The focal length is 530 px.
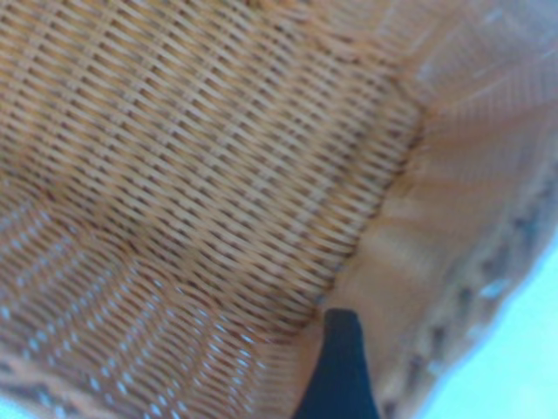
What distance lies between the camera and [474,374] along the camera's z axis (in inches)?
9.97

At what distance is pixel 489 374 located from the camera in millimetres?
253

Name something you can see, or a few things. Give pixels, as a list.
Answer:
- woven floor (218, 148)

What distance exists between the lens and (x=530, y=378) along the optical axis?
25.1 cm

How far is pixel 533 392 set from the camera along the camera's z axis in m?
0.251

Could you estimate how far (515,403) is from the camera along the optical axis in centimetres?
25.3

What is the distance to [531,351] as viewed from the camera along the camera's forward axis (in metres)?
0.250

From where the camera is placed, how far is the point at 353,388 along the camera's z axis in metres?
0.091

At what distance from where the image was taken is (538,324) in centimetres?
24.9
